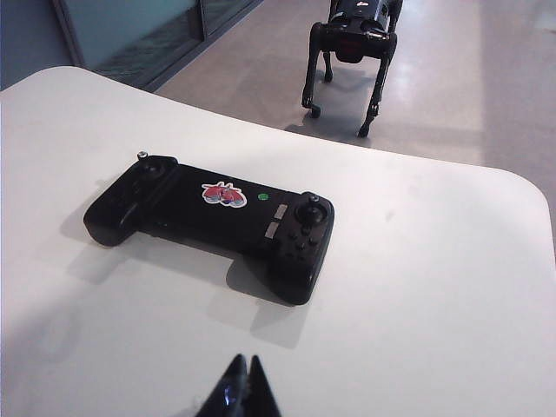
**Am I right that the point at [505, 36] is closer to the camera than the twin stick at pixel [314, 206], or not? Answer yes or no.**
no

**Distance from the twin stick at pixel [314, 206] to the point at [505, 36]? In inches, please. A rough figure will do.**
109 inches

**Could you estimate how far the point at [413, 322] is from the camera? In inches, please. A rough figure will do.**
13 inches

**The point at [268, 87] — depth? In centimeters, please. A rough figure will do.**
199 centimeters

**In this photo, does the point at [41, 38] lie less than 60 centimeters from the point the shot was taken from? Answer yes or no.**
no

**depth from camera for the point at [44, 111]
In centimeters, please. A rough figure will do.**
53 centimeters

